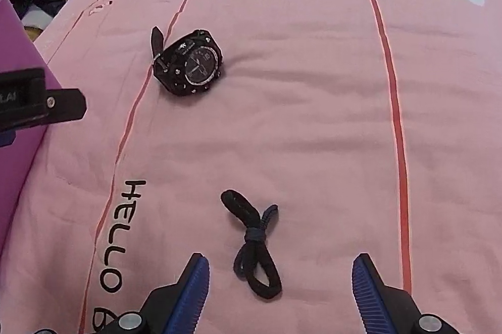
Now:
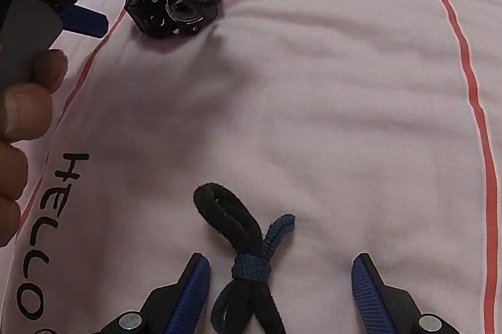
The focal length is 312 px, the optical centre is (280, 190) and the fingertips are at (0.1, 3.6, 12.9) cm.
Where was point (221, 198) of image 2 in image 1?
[236, 199]
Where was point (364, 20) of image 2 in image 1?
[323, 70]
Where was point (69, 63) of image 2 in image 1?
[115, 116]
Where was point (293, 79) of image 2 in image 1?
[274, 121]
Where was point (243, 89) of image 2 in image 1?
[243, 131]
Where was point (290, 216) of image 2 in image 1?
[275, 205]
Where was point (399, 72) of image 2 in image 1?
[344, 108]
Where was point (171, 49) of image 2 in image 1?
[193, 103]
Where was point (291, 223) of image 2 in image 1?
[275, 209]
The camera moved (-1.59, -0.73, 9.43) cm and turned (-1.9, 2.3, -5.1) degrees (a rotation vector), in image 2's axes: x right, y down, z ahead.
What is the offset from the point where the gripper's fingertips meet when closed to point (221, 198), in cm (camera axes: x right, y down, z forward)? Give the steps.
Match in image 1: (236, 199)
Lens distortion: small
Corrected for the turn = (236, 199) rotated by (1.9, -2.3, 5.1) degrees = (223, 184)
Disparity in y = 184 - 198 = -14 px
Pixels from centre = 184 - 190 = -6 px
Depth = (focal length · move down - pixels from centre · move ahead) / disparity = (312 · (-0.73) - (-6) · 9.43) / (-14) = (-227.76 - (-56.58)) / (-14) = -171.18 / (-14) = 12.2 cm
Right of the camera = (x - centre x) · depth / focal length = (221 - 280) · 12.2 / 312 = -2.3 cm
Down from the camera = (y - centre y) · depth / focal length = (198 - 190) · 12.2 / 312 = 0.3 cm
From the fingertips = (right, down, depth) - fingertips = (-2.3, 0.3, 12.2) - (0.1, 3.6, 12.9) = (-2.4, -3.3, -0.7) cm
Between the fingers? no
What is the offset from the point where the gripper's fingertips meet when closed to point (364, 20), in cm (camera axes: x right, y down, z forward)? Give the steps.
Match in image 1: (323, 70)
Lens distortion: too large to triangulate
Estimated depth ≈ 16.8 cm
Right of the camera ≈ 5.2 cm
Down from the camera ≈ -10.6 cm
From the fingertips = (right, down, depth) - fingertips = (5.2, -10.6, 16.8) - (0.1, 3.6, 12.9) = (5.1, -14.2, 3.9) cm
Between the fingers? no
